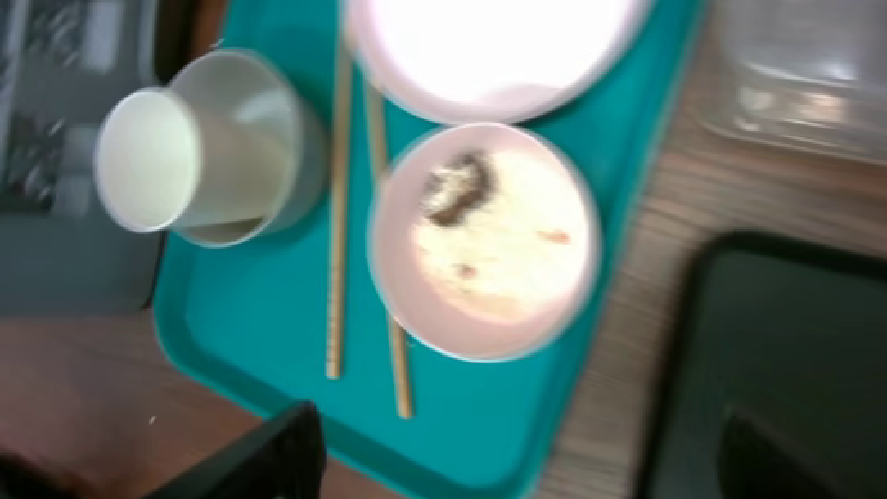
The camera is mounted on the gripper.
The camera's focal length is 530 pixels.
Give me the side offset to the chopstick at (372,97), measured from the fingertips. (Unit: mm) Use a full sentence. For the fingers to line up with the chopstick at (372,97), the hand should shift 96 mm to the left.
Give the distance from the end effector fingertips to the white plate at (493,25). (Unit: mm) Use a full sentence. From the fingertips, the distance to the white plate at (493,25) comes to 267 mm.
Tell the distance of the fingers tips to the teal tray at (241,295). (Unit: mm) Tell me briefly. The teal tray lies roughly 340 mm from the fingertips.
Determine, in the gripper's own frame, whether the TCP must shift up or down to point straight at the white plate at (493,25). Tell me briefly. The gripper should go up.
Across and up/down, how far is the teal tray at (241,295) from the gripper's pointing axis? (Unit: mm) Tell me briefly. Shift 198 mm to the left and 121 mm down.
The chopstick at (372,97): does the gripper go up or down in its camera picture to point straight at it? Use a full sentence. Going by the hand-eye camera, the hand must shift toward the chopstick at (372,97) up.
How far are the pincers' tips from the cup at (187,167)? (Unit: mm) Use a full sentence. Distance from the claw tips to the cup at (187,167) is estimated at 256 mm.
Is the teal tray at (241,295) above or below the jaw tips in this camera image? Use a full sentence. In the camera image, the teal tray at (241,295) is above the jaw tips.
